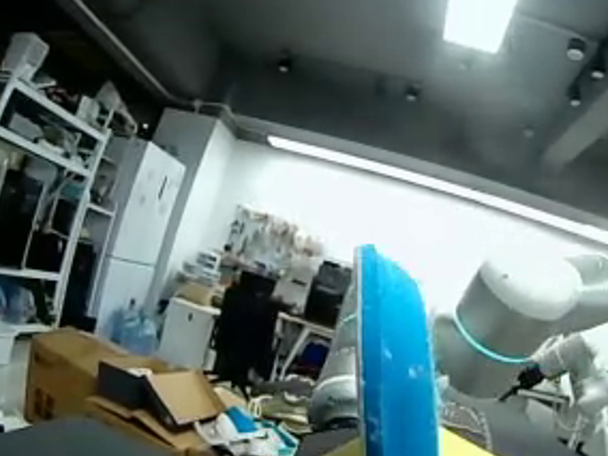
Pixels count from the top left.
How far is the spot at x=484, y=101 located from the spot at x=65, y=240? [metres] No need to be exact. 3.9 m
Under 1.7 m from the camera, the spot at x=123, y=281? no
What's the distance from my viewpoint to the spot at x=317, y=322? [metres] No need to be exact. 4.4 m
